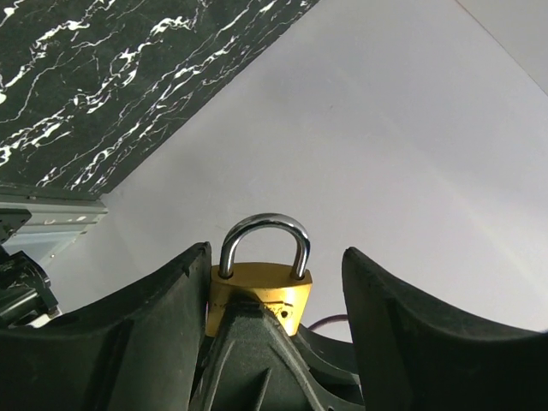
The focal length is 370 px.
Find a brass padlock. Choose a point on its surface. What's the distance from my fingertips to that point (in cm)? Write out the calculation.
Where the fingertips would meet: at (274, 253), depth ≈ 14.9 cm
Brass padlock: at (272, 282), depth ≈ 13.2 cm
Ahead = object depth − fingertip depth = 13.2 − 14.9 = -1.7 cm
Right of the fingertips ≈ 0.0 cm
Down from the fingertips ≈ 0.9 cm
Straight-line distance = √(ahead² + right² + down²) = √((-1.7)² + 0.0² + 0.9²) = 1.9 cm
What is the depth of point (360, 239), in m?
0.67
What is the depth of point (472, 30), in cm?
66.5
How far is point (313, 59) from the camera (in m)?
0.68
